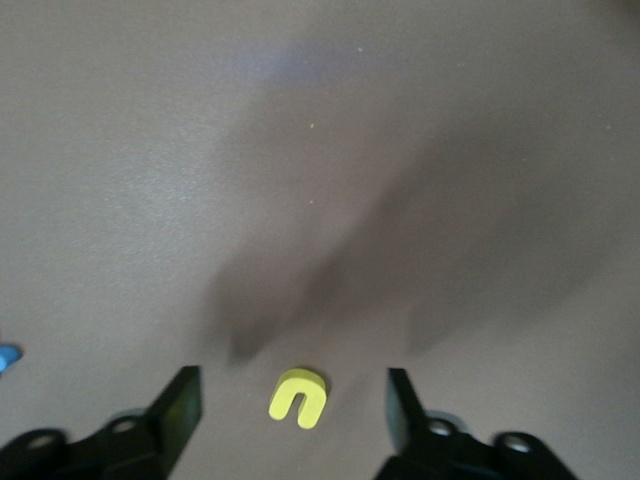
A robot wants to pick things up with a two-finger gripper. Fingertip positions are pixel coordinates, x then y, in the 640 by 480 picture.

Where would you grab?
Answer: [[251, 382], [345, 407]]

